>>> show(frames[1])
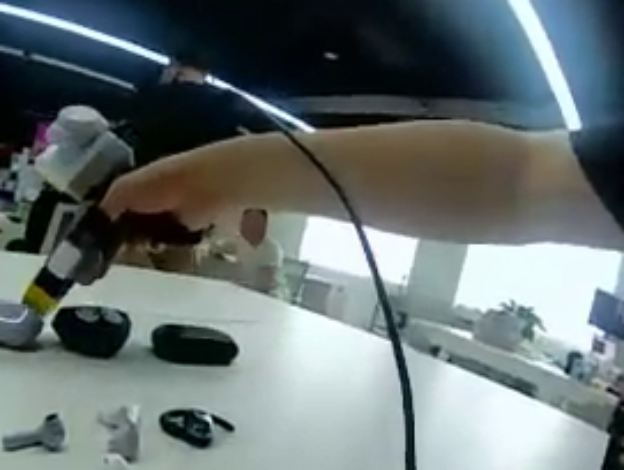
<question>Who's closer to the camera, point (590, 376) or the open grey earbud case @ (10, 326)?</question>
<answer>The open grey earbud case @ (10, 326), by the look of it.</answer>
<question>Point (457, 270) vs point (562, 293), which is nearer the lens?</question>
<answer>Should be point (562, 293).</answer>
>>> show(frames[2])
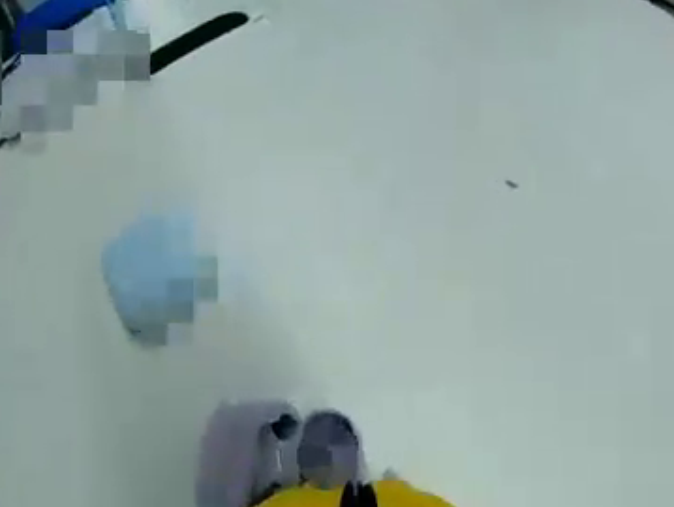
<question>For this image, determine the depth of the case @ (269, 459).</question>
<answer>It's 11 centimeters away.</answer>
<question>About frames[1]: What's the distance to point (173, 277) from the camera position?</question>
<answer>It's about 118 centimeters away.</answer>
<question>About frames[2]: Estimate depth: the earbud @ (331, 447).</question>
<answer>The camera is 11 centimeters from the earbud @ (331, 447).</answer>
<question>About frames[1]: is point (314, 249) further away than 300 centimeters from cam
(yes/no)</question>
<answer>Yes.</answer>
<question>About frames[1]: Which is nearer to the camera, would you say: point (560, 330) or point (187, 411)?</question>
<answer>The closer one is point (187, 411).</answer>
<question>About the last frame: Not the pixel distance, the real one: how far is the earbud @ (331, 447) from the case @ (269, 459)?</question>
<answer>Looks like 2 centimeters.</answer>
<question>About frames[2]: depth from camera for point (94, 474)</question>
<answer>Roughly 13 centimeters.</answer>
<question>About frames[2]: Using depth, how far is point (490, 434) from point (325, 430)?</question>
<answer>6 centimeters</answer>
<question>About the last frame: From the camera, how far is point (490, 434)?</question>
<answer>Point (490, 434) sits about 12 centimeters away.</answer>
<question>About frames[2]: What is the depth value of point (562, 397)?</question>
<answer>It's about 12 centimeters away.</answer>
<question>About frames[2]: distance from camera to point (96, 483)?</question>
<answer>It's 12 centimeters away.</answer>
